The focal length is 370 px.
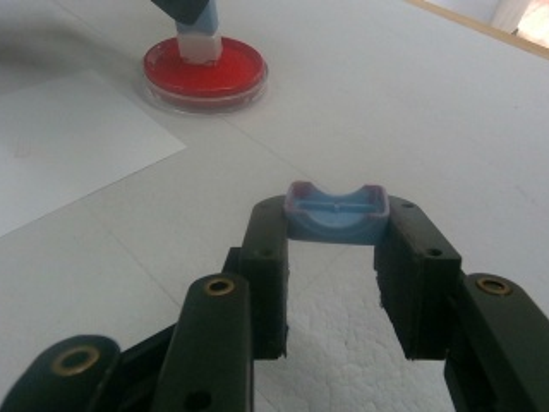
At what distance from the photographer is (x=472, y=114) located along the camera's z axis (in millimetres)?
254

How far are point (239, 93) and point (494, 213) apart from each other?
15.9 centimetres

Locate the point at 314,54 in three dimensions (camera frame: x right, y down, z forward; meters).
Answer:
(0.032, -0.121, 0.294)

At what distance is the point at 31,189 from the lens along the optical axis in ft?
0.580

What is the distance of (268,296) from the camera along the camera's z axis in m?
0.064

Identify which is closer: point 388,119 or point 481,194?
point 481,194

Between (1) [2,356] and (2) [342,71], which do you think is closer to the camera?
(1) [2,356]

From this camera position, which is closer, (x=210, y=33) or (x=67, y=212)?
(x=67, y=212)

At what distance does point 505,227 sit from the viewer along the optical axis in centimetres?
18.3

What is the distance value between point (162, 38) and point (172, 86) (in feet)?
0.313

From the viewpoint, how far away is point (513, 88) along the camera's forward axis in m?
0.286

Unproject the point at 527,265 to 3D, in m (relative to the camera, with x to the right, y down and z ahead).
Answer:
(0.119, 0.028, 0.167)

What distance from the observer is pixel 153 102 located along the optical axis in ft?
0.758

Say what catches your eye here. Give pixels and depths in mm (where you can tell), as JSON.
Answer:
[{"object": "blue cap", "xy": [335, 212]}, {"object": "table", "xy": [536, 136], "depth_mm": 242}]

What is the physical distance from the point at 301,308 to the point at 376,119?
0.479 ft

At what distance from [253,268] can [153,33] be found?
28.4 centimetres

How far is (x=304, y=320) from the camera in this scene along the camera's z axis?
0.142 metres

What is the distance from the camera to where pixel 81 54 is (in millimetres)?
262
